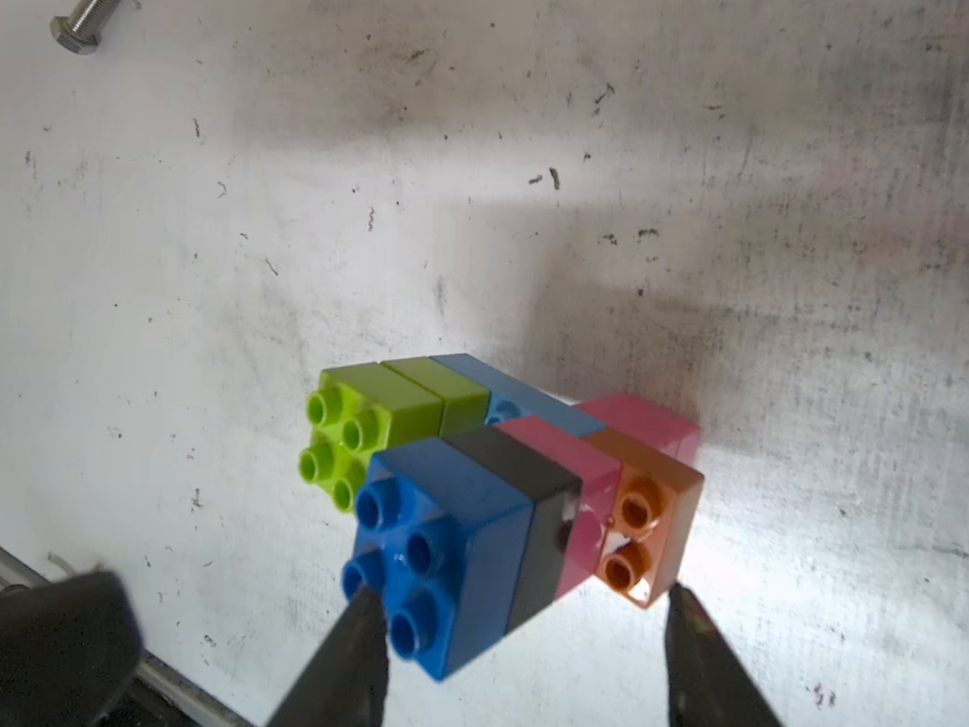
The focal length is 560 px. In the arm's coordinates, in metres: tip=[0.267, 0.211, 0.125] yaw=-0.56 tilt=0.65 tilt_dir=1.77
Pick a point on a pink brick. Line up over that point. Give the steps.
Pink brick: at (598, 472)
Going straight down, the gripper lands at: (632, 510)
Gap right in the image ≈ -0.006 m
Gap up in the image ≈ 0.010 m
Image right, in the arm's axes = (cos(yaw), sin(yaw)) = (cos(-0.56), sin(-0.56)) = (0.847, -0.531)
Image up, in the arm's axes = (-sin(yaw), cos(yaw)) = (0.531, 0.847)
Move = gap right × image right + gap up × image up = -0.006 × (0.847, -0.531) + 0.010 × (0.531, 0.847) = (0.000, 0.012) m
Goal = tip + move = (0.267, 0.211) + (0.000, 0.012) = (0.267, 0.223) m
Distance to move = √(0.000² + 0.012²) = 0.012 m
Lined up before the move (within 0.02 m)? 0.012 < 0.02, so yes
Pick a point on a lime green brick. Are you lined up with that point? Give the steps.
Lime green brick: at (370, 412)
Going straight down, the gripper lands at: (632, 510)
Gap right in the image ≈ -0.072 m
Gap up in the image ≈ 0.020 m
Image right, in the arm's axes = (cos(yaw), sin(yaw)) = (cos(-0.56), sin(-0.56)) = (0.847, -0.531)
Image up, in the arm's axes = (-sin(yaw), cos(yaw)) = (0.531, 0.847)
Move = gap right × image right + gap up × image up = -0.072 × (0.847, -0.531) + 0.020 × (0.531, 0.847) = (-0.050, 0.055) m
Goal = tip + move = (0.267, 0.211) + (-0.050, 0.055) = (0.217, 0.266) m
Distance to move = √((-0.050)² + 0.055²) = 0.074 m
Lined up (within 0.02 m)? 0.074 ≥ 0.02, so no
